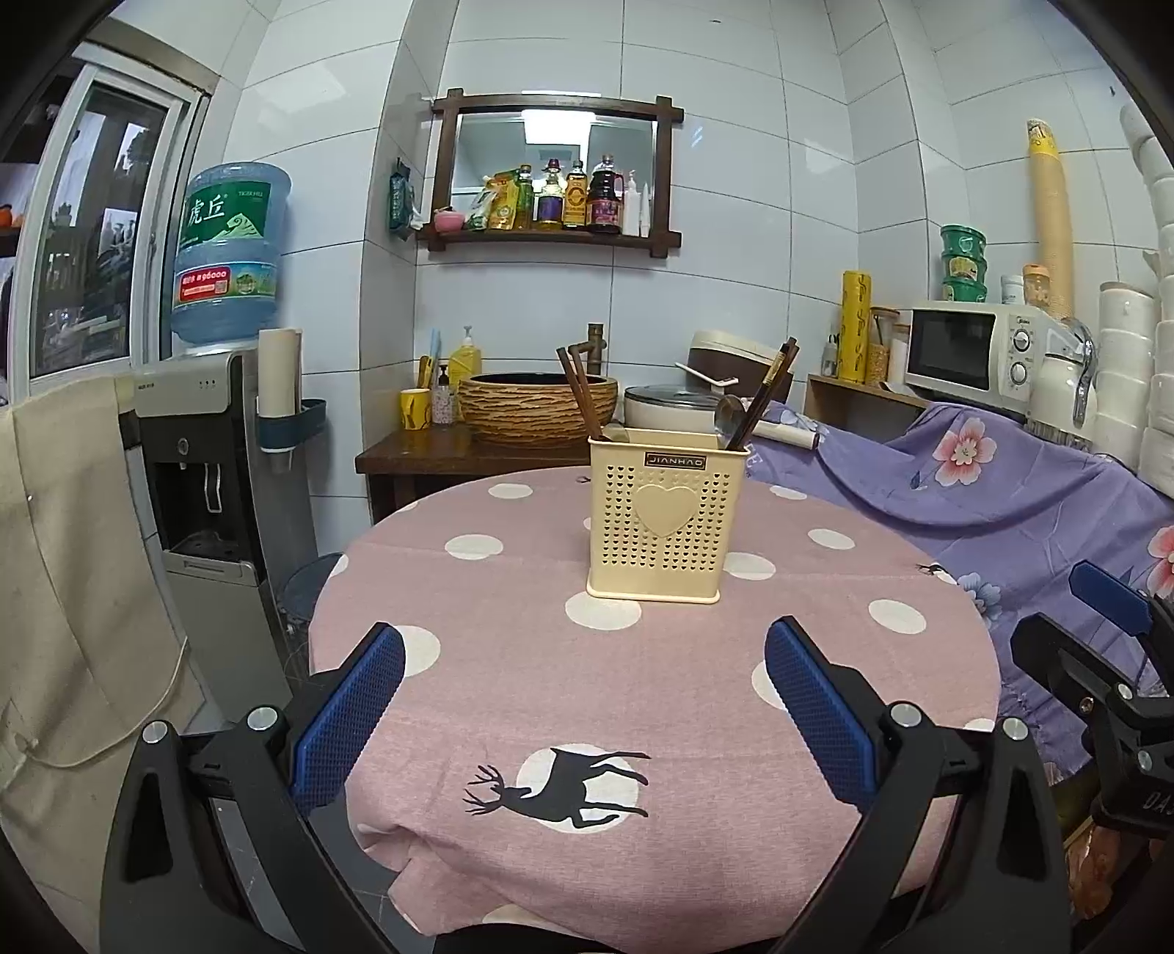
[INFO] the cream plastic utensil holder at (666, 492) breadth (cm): 13.1
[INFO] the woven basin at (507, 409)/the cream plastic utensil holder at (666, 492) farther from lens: woven basin
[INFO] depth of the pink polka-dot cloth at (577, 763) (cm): 24.7
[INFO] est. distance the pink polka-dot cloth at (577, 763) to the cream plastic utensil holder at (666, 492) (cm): 23.9
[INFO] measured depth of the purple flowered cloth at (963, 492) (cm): 66.7
